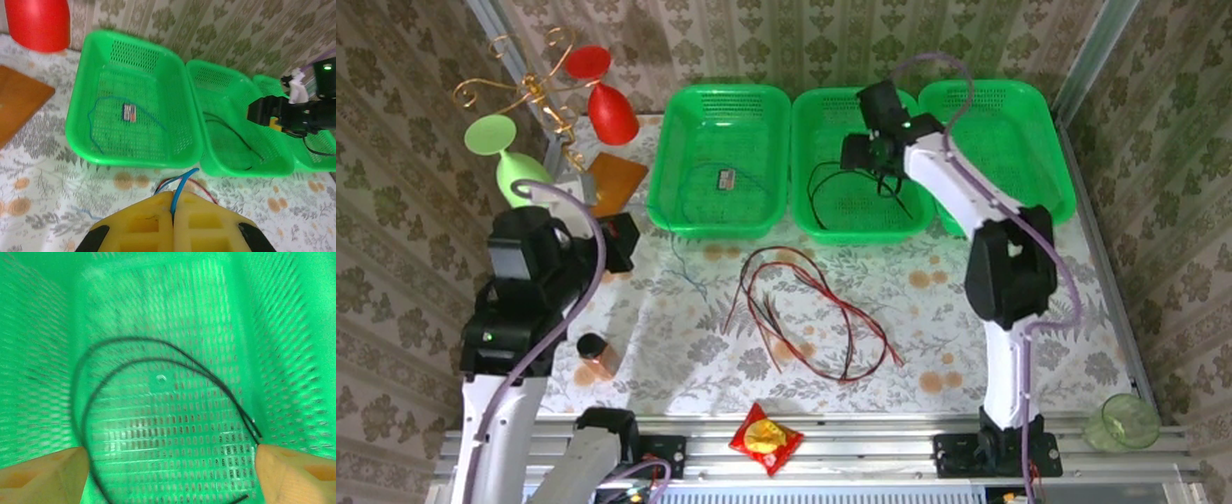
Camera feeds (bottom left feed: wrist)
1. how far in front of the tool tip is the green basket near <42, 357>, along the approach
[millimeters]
approximately 121 millimeters
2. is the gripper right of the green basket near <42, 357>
yes
